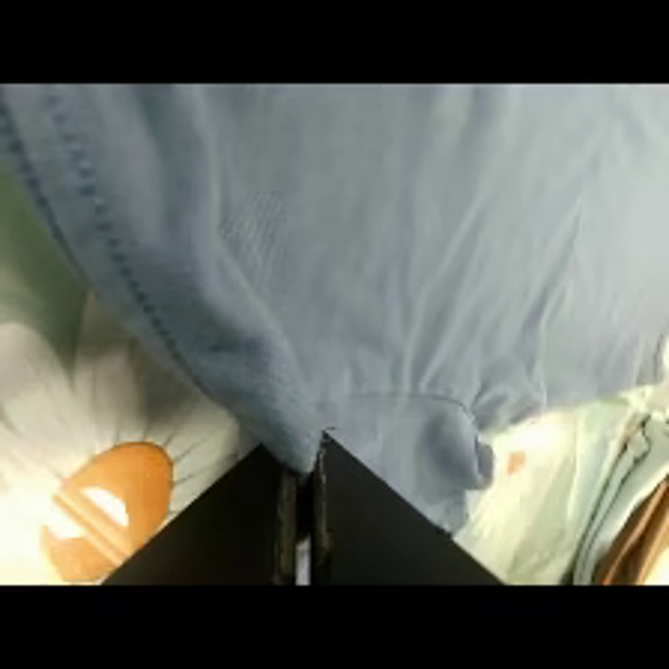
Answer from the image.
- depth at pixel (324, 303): 9in
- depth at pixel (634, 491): 27in
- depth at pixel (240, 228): 7in
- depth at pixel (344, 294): 9in
